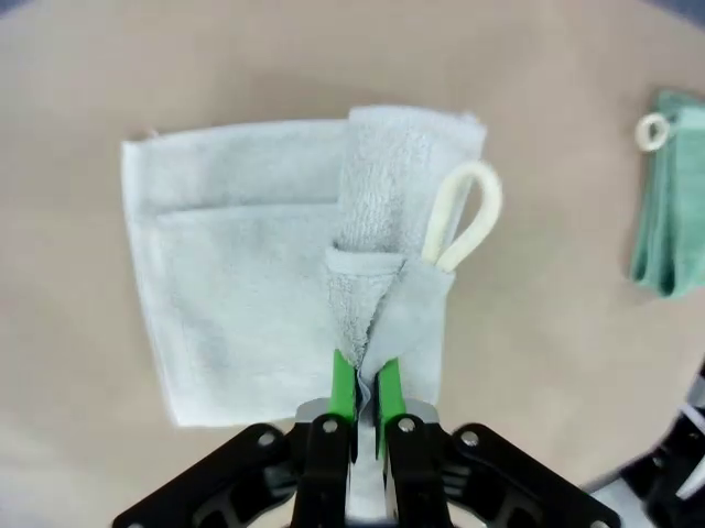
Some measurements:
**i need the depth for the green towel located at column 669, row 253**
10.7 inches

